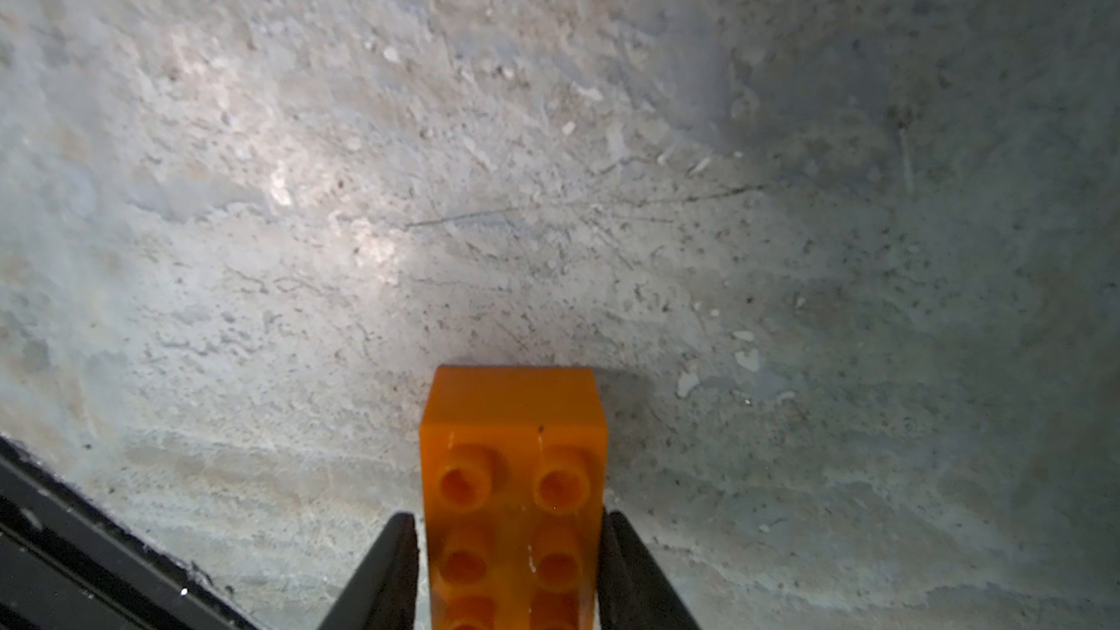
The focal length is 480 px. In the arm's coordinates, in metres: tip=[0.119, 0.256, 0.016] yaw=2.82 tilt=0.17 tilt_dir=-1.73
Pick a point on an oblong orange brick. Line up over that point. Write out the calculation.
Oblong orange brick: at (513, 435)
Going straight down, the gripper lands at: (495, 540)
Error right in the picture ≈ 0.002 m
Error up in the picture ≈ 0.028 m
Picture right, in the arm's axes = (cos(yaw), sin(yaw)) = (cos(2.82), sin(2.82)) = (-0.949, 0.316)
Picture up, in the arm's axes = (-sin(yaw), cos(yaw)) = (-0.316, -0.949)
Move = error right · picture right + error up · picture up = 0.002 · (-0.949, 0.316) + 0.028 · (-0.316, -0.949) = (-0.011, -0.026) m
Target = tip + move = (0.119, 0.256) + (-0.011, -0.026) = (0.108, 0.230) m
Length of the move = √((-0.011)² + (-0.026)²) = 0.028 m
Lined up to begin with (within 0.02 m)? 0.028 ≥ 0.02, so no
